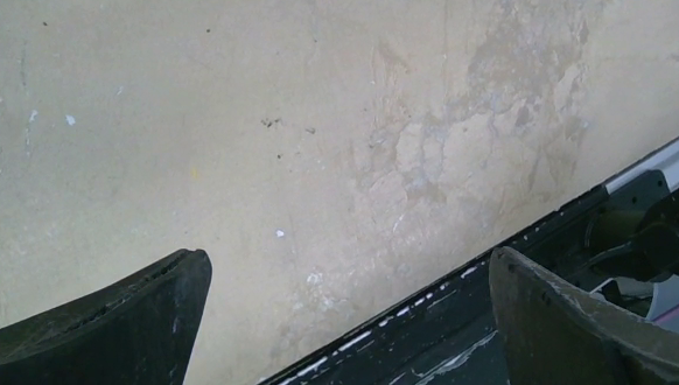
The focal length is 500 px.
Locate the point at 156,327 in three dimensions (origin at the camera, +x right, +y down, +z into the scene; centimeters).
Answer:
(-4.1, 3.0, 11.6)

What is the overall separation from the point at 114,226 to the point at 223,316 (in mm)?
100

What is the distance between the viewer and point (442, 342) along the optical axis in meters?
0.430

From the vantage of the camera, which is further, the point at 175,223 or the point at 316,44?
the point at 316,44

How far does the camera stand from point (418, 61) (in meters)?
0.425

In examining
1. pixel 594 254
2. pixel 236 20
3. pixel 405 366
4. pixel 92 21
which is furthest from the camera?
pixel 594 254

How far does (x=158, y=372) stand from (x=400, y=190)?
32.1 centimetres

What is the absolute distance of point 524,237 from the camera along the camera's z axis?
1.494 ft

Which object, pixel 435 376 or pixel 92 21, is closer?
pixel 92 21

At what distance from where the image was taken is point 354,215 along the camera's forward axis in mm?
410

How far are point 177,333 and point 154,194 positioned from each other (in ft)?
0.842

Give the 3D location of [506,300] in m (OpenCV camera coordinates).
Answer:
(0.044, 0.028, 0.129)

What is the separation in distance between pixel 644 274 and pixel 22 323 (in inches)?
17.18

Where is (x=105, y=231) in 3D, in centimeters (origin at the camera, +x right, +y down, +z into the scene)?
(-16.1, 2.7, 35.7)

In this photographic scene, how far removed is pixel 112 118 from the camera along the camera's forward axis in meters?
0.357

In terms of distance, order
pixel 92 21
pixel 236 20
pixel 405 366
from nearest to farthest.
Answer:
pixel 92 21 → pixel 236 20 → pixel 405 366

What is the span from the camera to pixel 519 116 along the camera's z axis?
0.456 metres

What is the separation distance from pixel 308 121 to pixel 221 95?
6.9 cm

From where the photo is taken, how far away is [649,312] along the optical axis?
0.497 metres

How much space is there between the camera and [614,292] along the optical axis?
0.481 metres

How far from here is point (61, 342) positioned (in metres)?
0.083

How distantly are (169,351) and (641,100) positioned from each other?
1.758 ft
